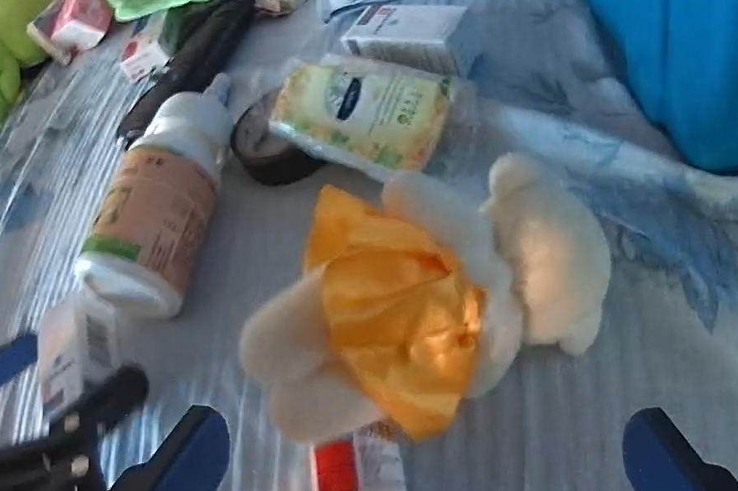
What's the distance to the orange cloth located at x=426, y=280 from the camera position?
approximately 126 mm
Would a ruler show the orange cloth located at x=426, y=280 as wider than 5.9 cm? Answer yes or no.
no
